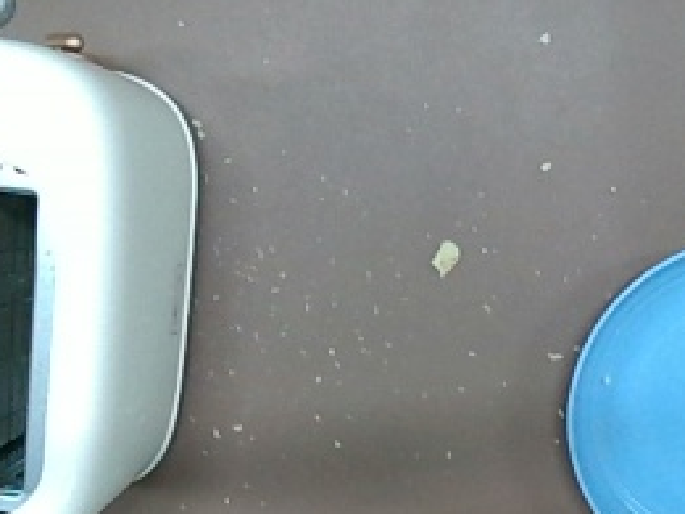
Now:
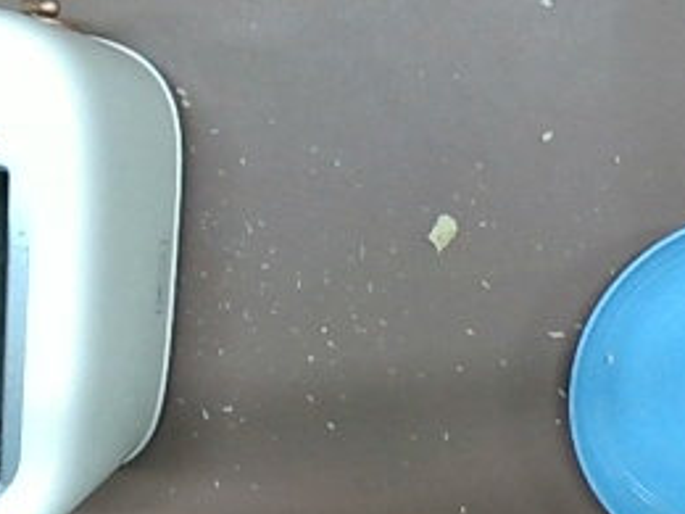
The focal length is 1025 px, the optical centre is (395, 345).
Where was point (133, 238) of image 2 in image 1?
[151, 260]
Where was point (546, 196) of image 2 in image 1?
[545, 223]
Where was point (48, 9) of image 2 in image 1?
[73, 44]
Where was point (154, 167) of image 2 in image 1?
[171, 194]
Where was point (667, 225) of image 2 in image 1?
[661, 252]
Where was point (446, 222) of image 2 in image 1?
[449, 249]
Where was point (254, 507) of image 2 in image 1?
out of view
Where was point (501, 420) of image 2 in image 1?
[502, 439]
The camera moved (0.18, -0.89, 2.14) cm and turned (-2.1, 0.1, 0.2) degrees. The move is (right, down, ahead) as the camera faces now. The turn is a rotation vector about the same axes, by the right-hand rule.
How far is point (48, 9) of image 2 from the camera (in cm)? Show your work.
Same point in image 1: (73, 44)
Lens distortion: small
Without the rotation = (73, 44) rotated by (2.1, -0.1, -0.2) degrees = (66, 4)
Shift in x = 66 - 48 = 18 px
Pixels from centre = 66 - 395 = -329 px
Depth = (focal length · move right - pixels from centre · move ahead) / shift = (1025 · 0.18 - (-329) · 2.14) / 18 = (184.5 - (-704.06)) / 18 = 888.56 / 18 = 49.4 cm
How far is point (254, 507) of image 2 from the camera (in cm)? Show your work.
Same point in image 1: out of view, so can't triangulate
Depth ≈ 58.1 cm
